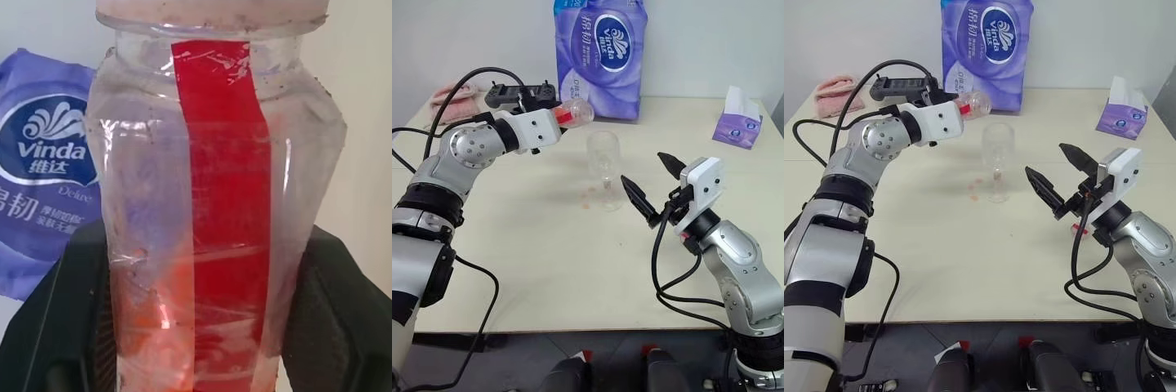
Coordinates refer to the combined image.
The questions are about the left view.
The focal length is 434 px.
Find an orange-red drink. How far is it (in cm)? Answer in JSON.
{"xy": [159, 373], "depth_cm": 7.8}
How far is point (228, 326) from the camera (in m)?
0.07
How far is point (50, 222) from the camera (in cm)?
43.8
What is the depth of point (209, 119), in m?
0.06
